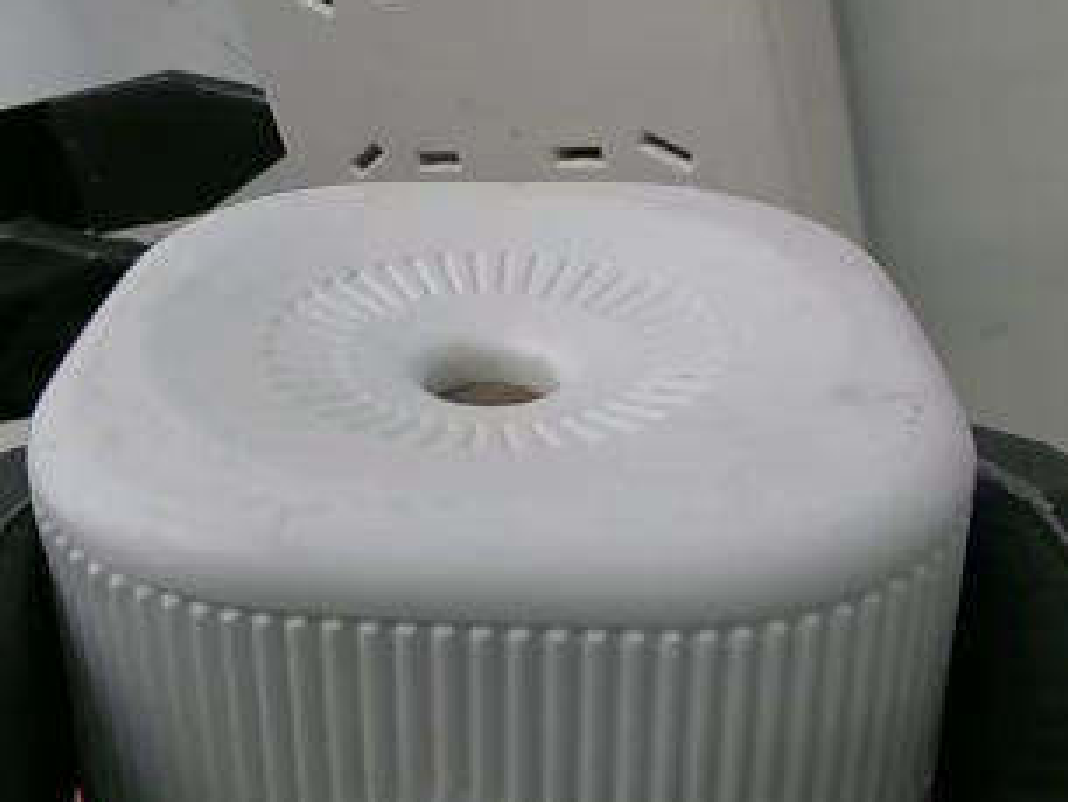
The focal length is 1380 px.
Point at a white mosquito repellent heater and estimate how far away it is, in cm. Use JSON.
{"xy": [509, 530], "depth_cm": 6.8}
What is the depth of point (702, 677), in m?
0.067
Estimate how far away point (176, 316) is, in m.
0.093
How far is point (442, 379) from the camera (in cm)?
9.4
